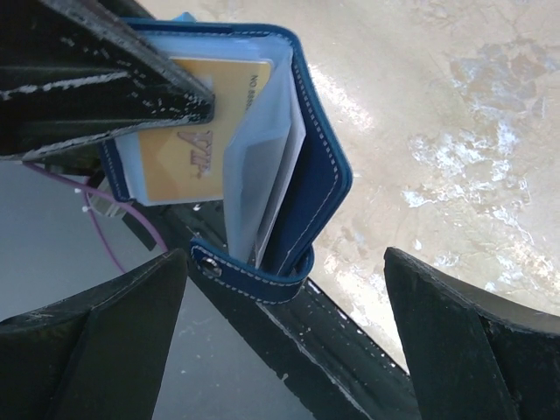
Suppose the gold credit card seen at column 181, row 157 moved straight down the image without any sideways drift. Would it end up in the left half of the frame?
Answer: yes
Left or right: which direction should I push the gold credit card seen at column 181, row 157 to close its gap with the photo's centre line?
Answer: right
